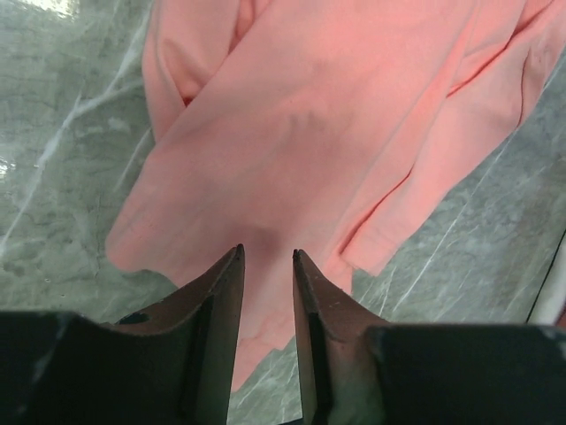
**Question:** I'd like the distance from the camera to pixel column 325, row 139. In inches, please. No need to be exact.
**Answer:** 7

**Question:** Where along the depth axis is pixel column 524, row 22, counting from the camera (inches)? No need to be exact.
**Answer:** 8

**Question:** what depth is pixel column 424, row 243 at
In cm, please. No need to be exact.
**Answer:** 30

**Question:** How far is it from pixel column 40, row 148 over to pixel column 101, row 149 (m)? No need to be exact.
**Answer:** 0.02

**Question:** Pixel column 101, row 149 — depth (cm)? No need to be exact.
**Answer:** 15

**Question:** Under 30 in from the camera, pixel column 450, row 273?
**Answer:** yes

